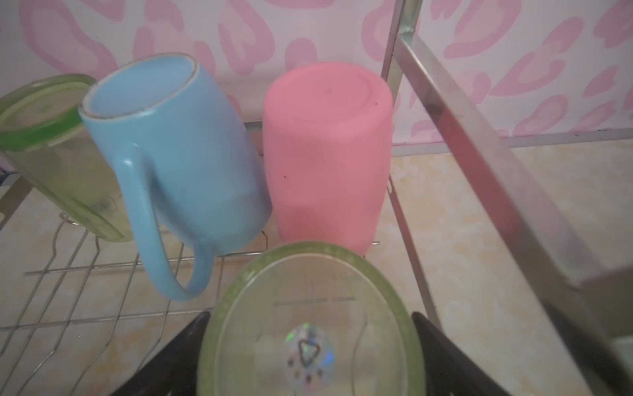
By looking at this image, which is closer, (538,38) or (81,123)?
(81,123)

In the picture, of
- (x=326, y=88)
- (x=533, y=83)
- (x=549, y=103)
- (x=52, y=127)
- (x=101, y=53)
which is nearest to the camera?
(x=326, y=88)

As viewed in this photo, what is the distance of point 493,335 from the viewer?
0.179m

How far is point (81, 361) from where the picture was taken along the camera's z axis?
0.182 metres

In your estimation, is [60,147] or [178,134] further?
[60,147]

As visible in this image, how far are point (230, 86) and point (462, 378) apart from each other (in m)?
0.281

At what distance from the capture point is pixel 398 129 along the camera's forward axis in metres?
0.306

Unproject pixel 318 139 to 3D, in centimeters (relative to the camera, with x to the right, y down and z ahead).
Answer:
(0.4, -2.1, 8.5)

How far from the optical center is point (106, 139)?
97 mm

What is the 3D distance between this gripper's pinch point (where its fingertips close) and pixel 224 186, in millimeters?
82

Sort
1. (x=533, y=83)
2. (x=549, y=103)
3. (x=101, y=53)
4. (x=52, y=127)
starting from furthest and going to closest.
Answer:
1. (x=549, y=103)
2. (x=533, y=83)
3. (x=101, y=53)
4. (x=52, y=127)

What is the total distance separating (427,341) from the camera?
75mm

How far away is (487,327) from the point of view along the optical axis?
182 millimetres

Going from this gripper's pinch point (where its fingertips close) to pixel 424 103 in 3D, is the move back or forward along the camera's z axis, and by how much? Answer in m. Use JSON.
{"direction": "forward", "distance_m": 0.022}

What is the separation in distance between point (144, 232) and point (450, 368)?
128 millimetres

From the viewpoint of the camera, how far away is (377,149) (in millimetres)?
91

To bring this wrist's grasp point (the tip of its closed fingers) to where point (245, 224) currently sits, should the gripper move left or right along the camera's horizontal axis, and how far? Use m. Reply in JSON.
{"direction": "left", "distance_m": 0.043}

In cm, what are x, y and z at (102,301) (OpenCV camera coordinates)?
(-19.2, 9.1, 20.6)

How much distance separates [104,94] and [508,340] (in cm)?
30.8

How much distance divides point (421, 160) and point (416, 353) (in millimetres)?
268

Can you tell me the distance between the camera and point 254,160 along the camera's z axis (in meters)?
0.148

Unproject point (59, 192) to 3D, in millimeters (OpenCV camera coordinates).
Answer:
(-160, -4, 142)

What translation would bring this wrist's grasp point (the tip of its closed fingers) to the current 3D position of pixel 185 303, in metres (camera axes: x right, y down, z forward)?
(-0.112, 0.039, 0.109)

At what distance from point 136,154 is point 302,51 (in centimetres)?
19.0

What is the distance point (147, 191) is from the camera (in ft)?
0.333

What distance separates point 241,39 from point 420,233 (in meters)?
0.255

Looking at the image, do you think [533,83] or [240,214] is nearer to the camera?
[240,214]
